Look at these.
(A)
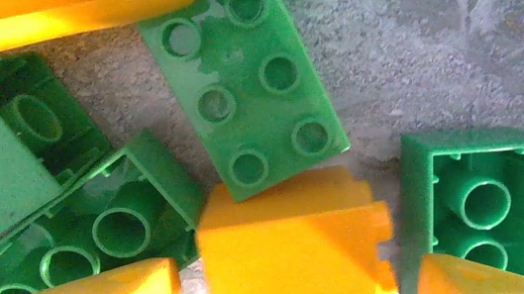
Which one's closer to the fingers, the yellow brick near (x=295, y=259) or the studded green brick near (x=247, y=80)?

Looks like the yellow brick.

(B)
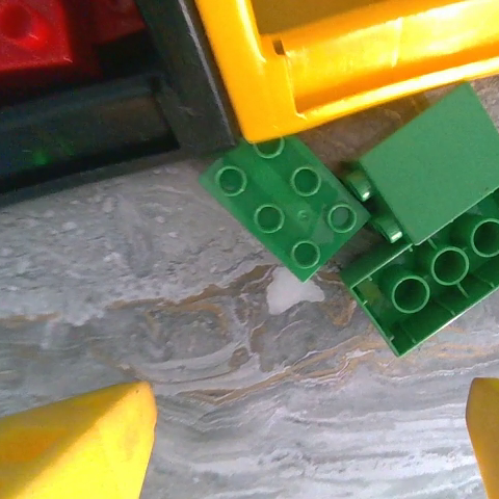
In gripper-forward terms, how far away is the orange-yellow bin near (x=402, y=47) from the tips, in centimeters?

About 4.5 centimetres.

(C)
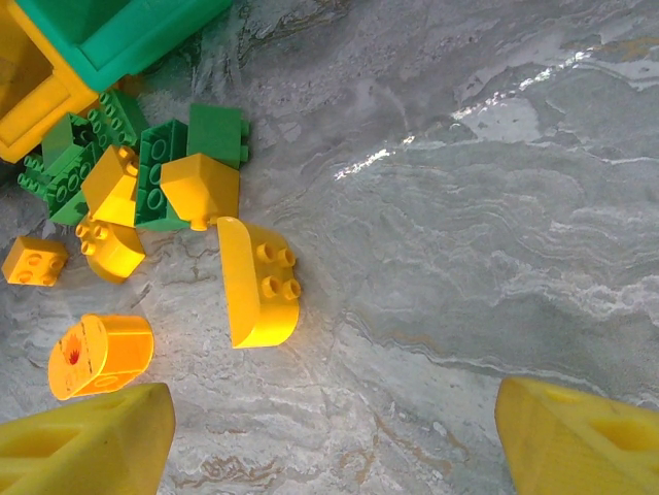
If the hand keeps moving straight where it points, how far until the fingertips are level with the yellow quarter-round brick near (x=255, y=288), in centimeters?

8.6 centimetres forward.

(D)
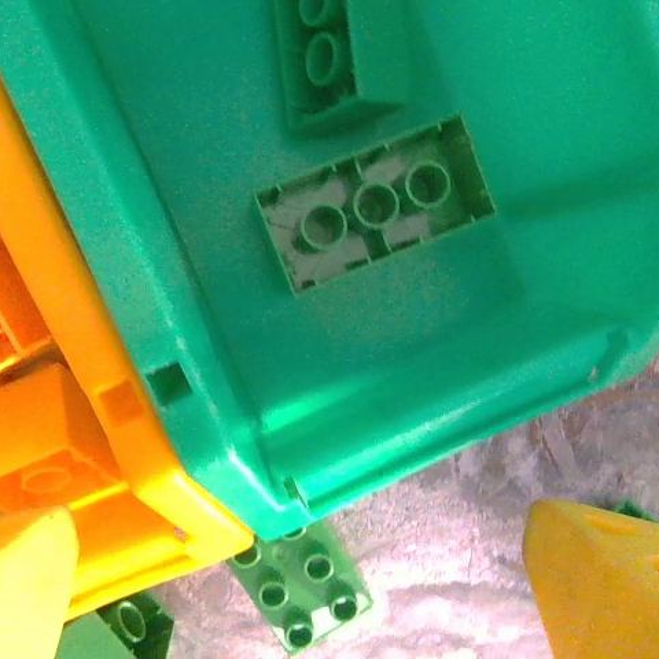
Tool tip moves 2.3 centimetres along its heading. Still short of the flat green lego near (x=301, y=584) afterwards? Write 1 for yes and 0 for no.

1

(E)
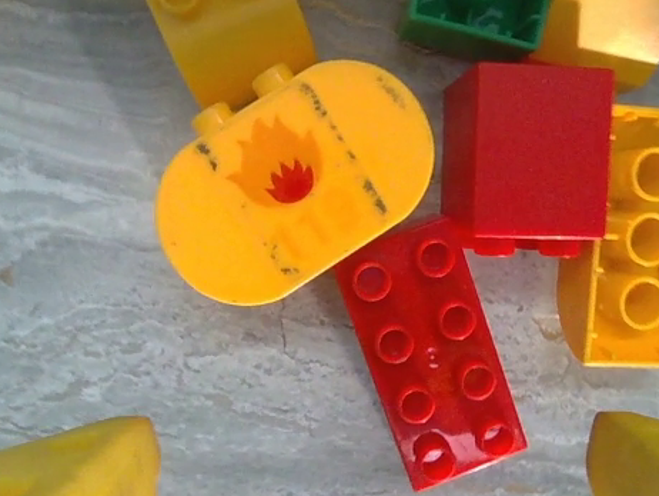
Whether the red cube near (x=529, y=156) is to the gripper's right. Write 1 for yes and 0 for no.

1

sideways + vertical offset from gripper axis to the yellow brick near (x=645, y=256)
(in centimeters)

Adjust 7.0 centimetres right and 0.6 centimetres up.

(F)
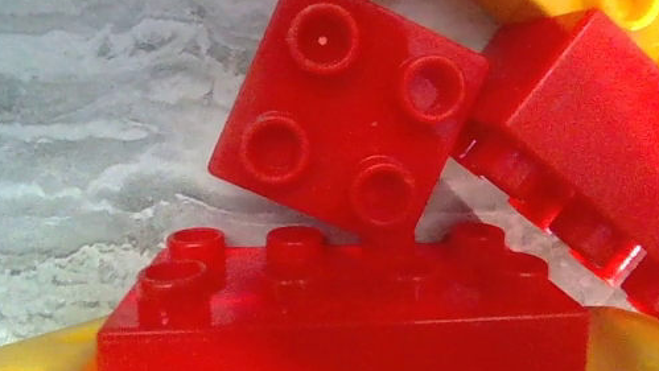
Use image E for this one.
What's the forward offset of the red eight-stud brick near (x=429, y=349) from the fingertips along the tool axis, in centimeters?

About 4.4 centimetres along the axis.

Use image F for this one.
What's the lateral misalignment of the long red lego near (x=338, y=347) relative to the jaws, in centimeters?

For the long red lego near (x=338, y=347): 0.4 centimetres left.

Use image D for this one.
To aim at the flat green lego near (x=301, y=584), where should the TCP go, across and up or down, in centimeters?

The offset is 0.1 centimetres right and 7.0 centimetres down.

